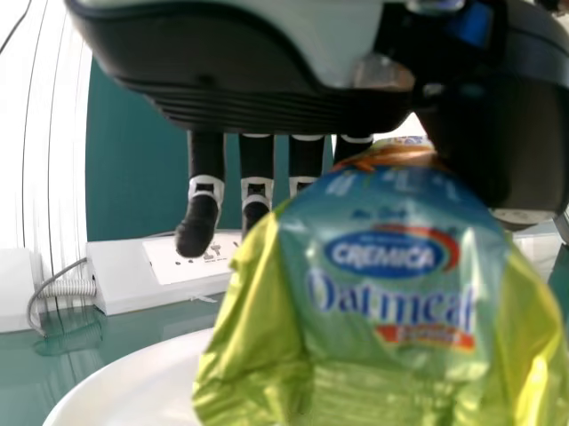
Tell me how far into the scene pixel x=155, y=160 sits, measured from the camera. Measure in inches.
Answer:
21.8 in.
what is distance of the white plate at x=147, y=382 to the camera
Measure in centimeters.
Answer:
19.2 cm.
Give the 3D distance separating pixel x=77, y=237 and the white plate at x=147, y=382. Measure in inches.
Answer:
13.8 in.
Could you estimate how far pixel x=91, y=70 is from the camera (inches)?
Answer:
19.2 in.
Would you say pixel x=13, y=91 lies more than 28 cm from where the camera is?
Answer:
Yes.
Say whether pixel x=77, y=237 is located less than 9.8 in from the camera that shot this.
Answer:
No.
